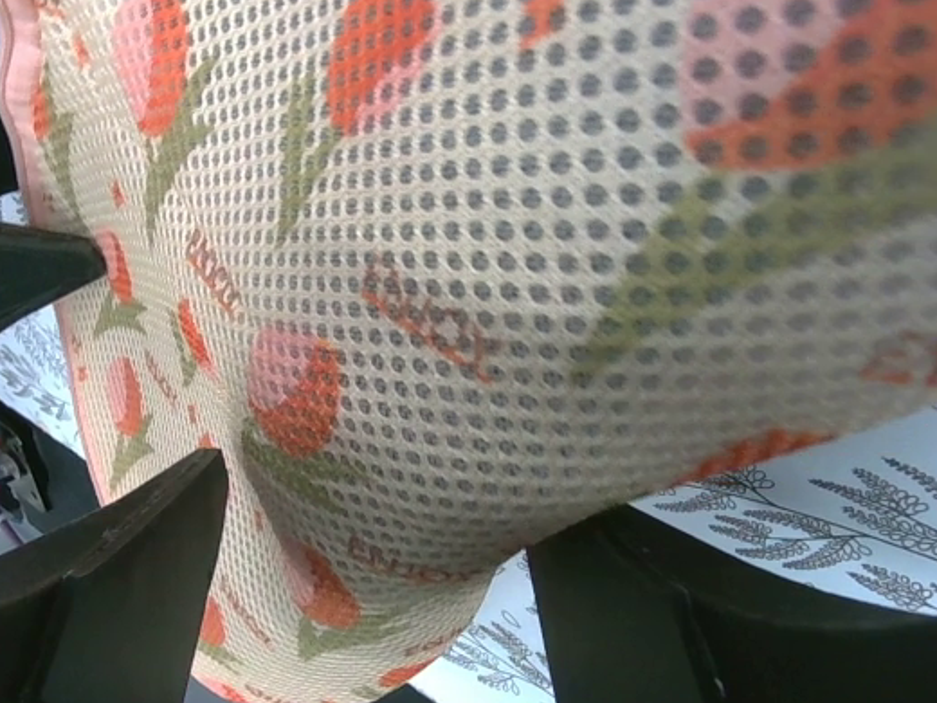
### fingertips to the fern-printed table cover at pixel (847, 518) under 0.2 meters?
Yep

